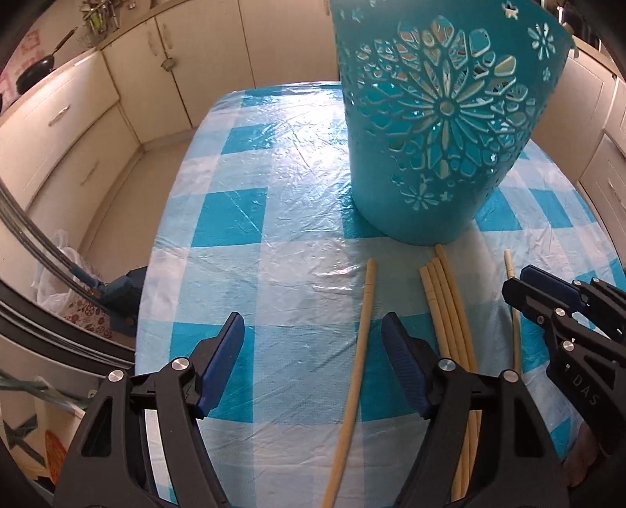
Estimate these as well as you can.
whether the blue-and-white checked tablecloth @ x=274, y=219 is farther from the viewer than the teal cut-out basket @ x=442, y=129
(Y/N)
Y
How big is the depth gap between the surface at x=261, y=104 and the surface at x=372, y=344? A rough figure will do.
15 cm
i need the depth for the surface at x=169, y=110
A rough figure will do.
88 cm
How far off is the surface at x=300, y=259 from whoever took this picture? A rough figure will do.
15 cm
